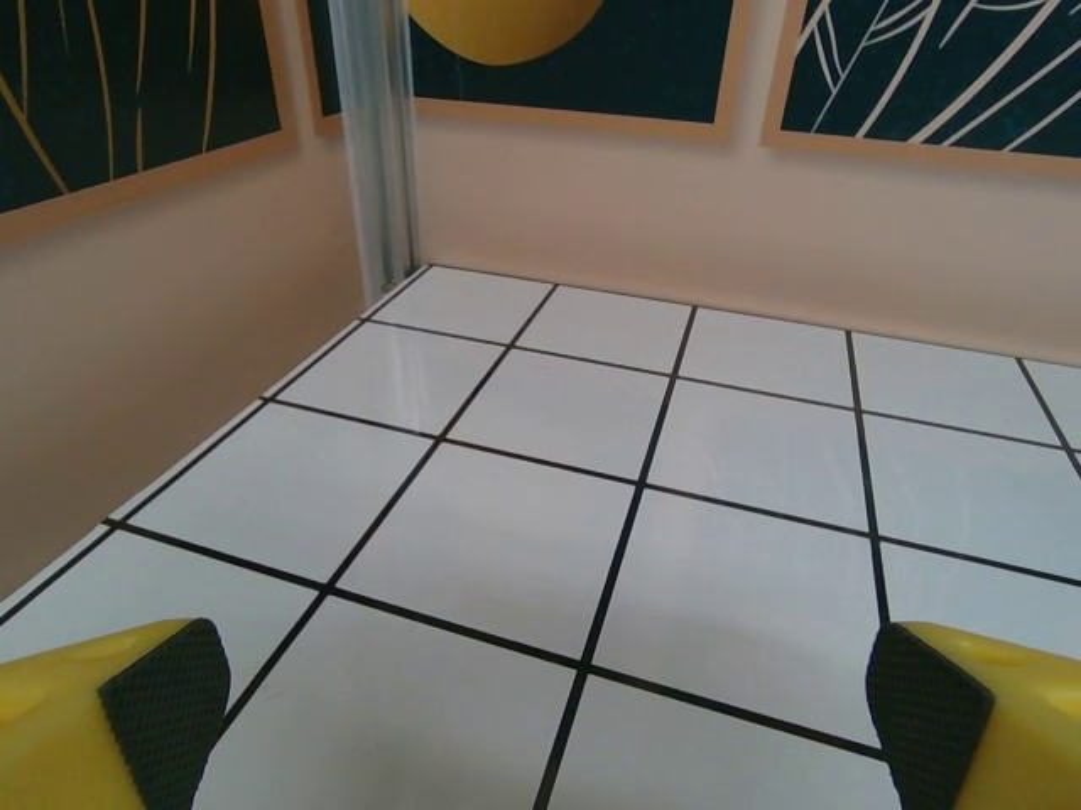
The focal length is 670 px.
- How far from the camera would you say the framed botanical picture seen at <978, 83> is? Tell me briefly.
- Looks like 0.376 metres.
